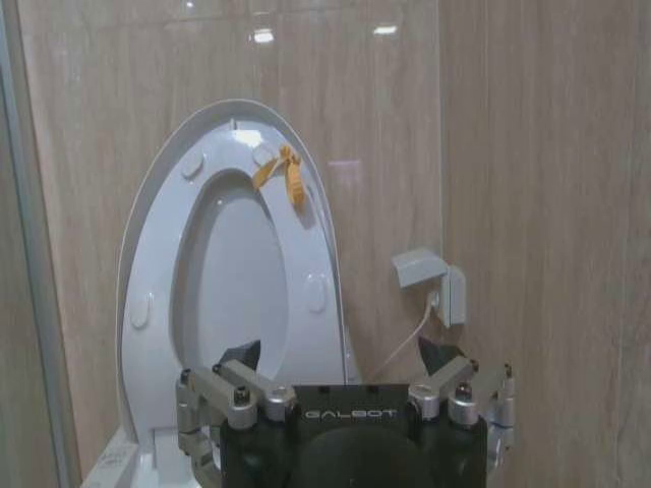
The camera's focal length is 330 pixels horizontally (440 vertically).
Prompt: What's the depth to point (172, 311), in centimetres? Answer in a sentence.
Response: From where the picture was taken, point (172, 311) is about 57.2 cm away.

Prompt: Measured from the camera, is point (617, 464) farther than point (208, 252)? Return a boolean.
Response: false

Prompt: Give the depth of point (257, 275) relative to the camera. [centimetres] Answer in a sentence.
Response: Measured from the camera, point (257, 275) is 62.1 cm away.

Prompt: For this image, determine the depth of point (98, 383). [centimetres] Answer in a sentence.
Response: Seen from the camera, point (98, 383) lies at a depth of 93.1 cm.

